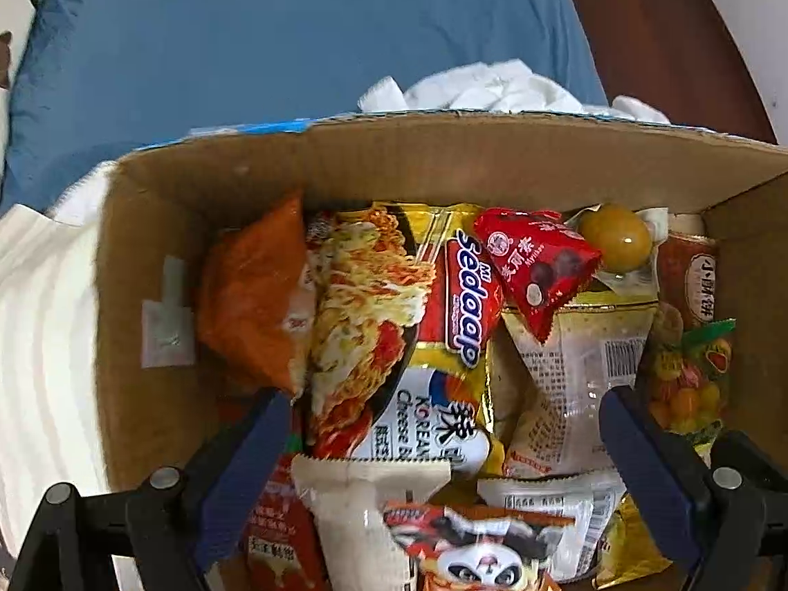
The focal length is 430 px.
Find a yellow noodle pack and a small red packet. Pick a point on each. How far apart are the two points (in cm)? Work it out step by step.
Yellow noodle pack: at (434, 326), depth ≈ 18.9 cm
Small red packet: at (537, 268), depth ≈ 18.2 cm
Offset across the image ≈ 5.2 cm
Depth offset = 18.9 - 18.2 = 0.7 cm
Total distance = sqrt(offset across the image^2 + depth offset^2) = sqrt(5.2^2 + 0.7^2) = 5.2 cm
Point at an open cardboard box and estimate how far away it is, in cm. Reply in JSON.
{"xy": [219, 188], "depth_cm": 16.3}
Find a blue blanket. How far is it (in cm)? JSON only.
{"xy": [302, 8], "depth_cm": 63.2}
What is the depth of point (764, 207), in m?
0.193
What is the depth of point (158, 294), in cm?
15.6
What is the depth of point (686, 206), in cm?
23.4
